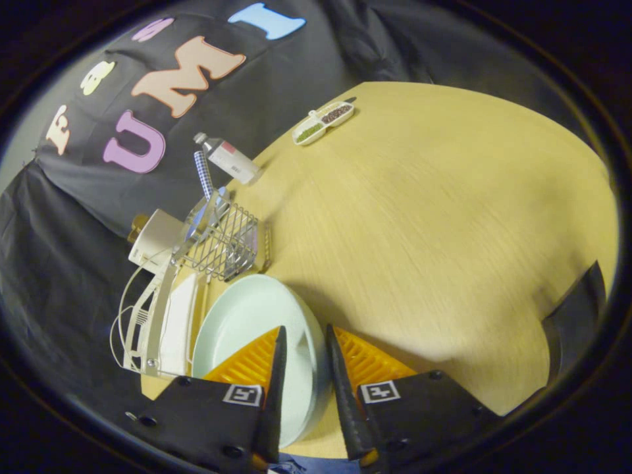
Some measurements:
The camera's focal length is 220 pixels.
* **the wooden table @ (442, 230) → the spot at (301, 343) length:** 14 cm
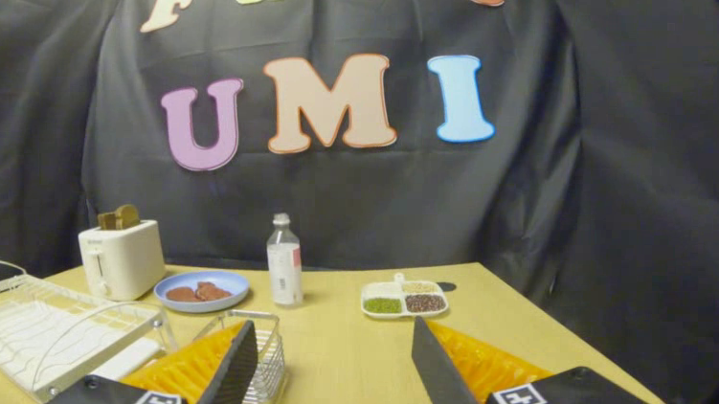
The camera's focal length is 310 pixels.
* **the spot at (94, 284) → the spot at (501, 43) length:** 133 cm
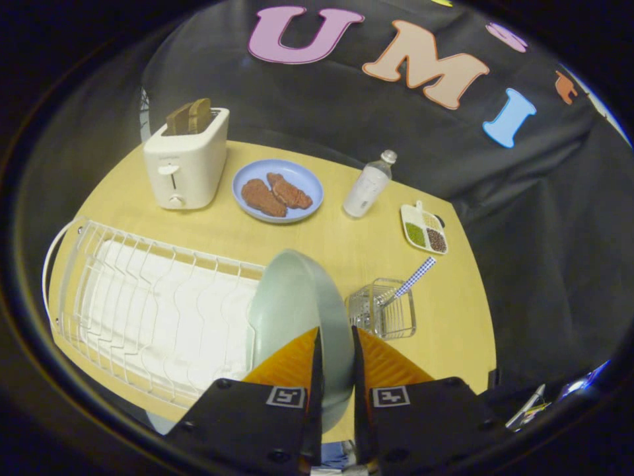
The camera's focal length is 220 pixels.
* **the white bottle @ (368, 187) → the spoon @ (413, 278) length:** 24 cm
